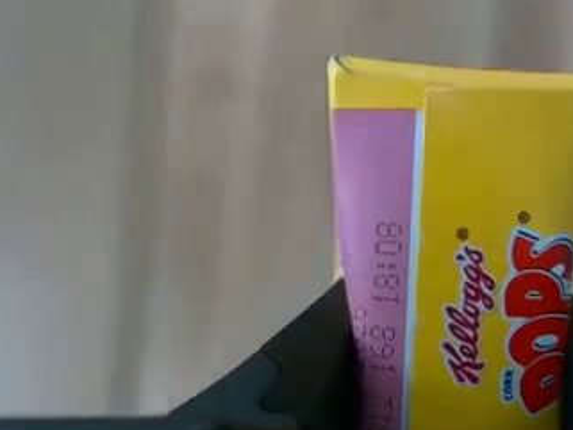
### depth from camera for the surface at x=220, y=166
(Unit: inches)
14.6

### Not the pixel distance, the real one: how far is the surface at x=186, y=129 from the surface at x=220, y=166? (Unit: inches)
1.2

### Need to know how much deeper the surface at x=172, y=34 is than the surface at x=452, y=357. (Unit: inches)
11.7

### Based on this photo, what's the distance between the surface at x=509, y=145 and the surface at x=557, y=61? (Unit: inches)
10.6

